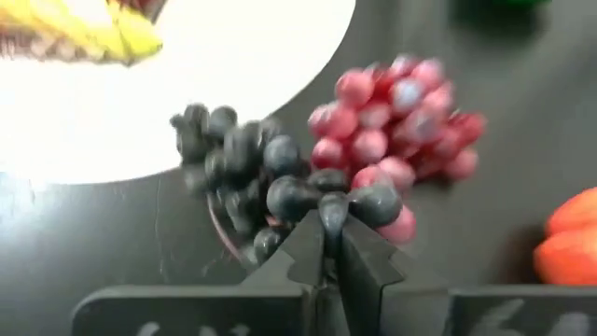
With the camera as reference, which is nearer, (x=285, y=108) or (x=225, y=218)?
(x=225, y=218)

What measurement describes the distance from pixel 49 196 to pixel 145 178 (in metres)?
0.061

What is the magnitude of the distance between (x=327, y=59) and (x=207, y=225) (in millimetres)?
146

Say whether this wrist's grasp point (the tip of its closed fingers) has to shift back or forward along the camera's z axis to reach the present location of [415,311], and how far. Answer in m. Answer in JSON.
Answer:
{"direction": "back", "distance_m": 0.065}

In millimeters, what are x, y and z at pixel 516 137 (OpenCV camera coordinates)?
(137, -21, 190)

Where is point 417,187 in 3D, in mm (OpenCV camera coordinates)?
(69, 10, 179)

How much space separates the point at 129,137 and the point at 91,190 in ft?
0.133

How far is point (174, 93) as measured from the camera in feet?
0.710

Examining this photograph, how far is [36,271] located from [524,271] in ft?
0.867

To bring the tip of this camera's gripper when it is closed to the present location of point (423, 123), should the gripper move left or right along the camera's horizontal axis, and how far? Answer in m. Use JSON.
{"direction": "right", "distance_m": 0.048}

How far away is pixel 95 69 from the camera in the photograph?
9.09 inches

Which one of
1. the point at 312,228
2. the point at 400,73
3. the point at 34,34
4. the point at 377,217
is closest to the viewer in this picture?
the point at 312,228

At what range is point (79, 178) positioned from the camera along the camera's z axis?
0.190 metres

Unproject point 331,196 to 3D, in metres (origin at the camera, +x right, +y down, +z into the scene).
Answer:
(0.011, 0.009, 0.109)

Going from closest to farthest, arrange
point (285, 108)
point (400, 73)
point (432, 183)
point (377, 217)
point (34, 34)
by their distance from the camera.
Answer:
1. point (377, 217)
2. point (400, 73)
3. point (432, 183)
4. point (285, 108)
5. point (34, 34)

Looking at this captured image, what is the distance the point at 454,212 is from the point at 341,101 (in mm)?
91

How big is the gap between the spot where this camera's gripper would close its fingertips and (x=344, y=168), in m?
0.048

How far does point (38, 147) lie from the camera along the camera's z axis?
202 mm

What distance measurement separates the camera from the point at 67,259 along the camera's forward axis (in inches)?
6.63

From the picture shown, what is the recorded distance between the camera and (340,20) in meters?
0.243

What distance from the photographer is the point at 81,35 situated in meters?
0.218

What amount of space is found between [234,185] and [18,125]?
187 millimetres

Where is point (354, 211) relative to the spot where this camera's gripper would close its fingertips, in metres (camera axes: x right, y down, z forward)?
(0.009, -0.004, 0.001)

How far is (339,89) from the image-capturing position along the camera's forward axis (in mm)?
151

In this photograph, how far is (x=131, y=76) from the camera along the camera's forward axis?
0.226m
